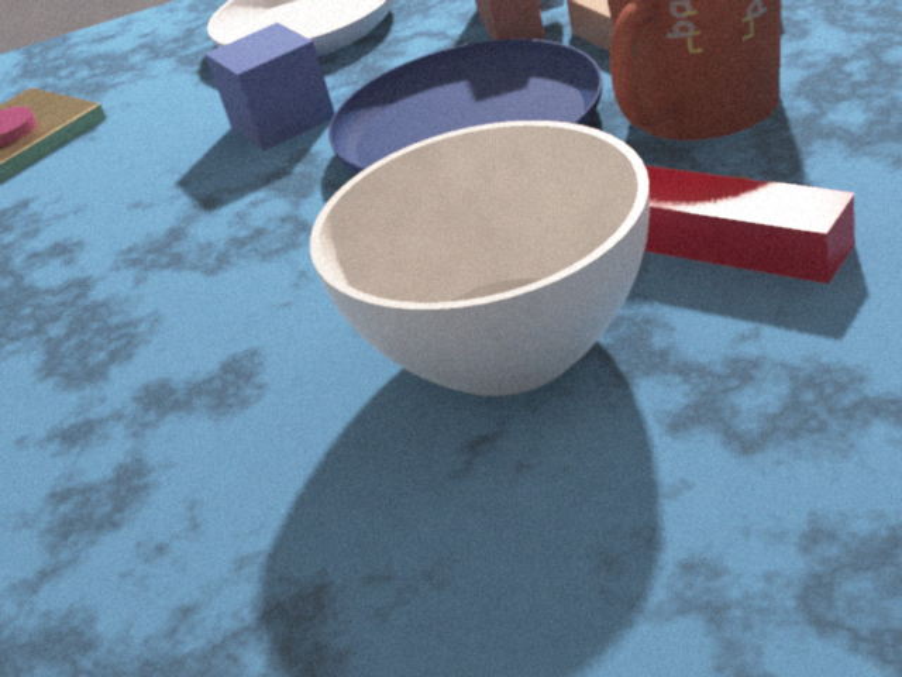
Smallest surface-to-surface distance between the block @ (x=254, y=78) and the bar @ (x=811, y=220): 0.180 metres
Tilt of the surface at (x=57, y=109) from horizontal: 0°
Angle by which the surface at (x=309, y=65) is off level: 90°
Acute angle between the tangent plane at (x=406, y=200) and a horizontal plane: 74°
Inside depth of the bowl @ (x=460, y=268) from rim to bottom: 0.053 metres
